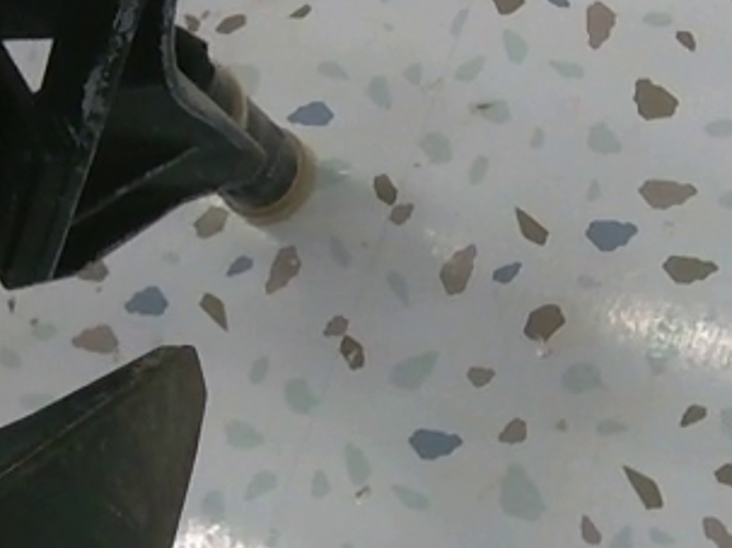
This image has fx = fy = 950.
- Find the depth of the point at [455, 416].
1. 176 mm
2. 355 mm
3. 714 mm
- 2
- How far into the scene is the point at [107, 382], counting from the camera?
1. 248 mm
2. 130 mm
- 2
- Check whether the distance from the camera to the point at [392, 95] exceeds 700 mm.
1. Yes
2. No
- 2
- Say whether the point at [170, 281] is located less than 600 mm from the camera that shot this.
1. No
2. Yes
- 2
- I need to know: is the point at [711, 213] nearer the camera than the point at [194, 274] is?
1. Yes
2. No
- 1
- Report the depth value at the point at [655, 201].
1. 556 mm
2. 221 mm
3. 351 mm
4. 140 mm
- 3
